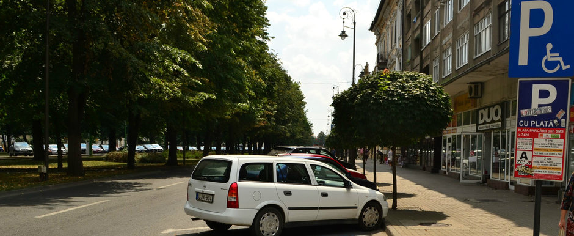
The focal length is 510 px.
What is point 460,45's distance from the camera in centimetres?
2516

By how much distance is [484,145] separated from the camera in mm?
22656

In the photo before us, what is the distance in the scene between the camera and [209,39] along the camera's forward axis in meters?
25.8

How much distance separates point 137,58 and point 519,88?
1622 centimetres

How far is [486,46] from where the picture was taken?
21.1 metres

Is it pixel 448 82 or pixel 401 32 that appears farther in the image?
pixel 401 32

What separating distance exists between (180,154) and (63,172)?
2823 cm

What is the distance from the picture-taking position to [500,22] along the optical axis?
19734 millimetres

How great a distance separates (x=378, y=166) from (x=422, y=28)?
44.9 ft

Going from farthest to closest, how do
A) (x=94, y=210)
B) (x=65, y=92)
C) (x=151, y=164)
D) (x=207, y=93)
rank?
1. (x=151, y=164)
2. (x=207, y=93)
3. (x=65, y=92)
4. (x=94, y=210)

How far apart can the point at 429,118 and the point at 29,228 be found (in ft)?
28.9

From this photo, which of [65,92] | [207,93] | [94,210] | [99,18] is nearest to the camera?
[94,210]

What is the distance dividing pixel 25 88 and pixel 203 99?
9.05 m

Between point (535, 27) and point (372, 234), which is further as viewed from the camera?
point (372, 234)

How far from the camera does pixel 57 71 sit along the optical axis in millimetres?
20047

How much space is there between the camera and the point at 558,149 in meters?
5.28

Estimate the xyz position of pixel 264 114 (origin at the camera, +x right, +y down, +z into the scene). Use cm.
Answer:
(-228, -40, 5091)

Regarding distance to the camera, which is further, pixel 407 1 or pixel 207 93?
pixel 407 1

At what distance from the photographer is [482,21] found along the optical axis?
21875mm

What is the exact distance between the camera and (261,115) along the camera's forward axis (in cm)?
5228

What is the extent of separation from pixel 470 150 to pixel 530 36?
20203 millimetres

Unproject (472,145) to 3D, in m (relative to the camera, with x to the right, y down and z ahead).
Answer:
(8.78, 1.32, 24.22)

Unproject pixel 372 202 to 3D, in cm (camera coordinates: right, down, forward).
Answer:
(170, 167, 1018)
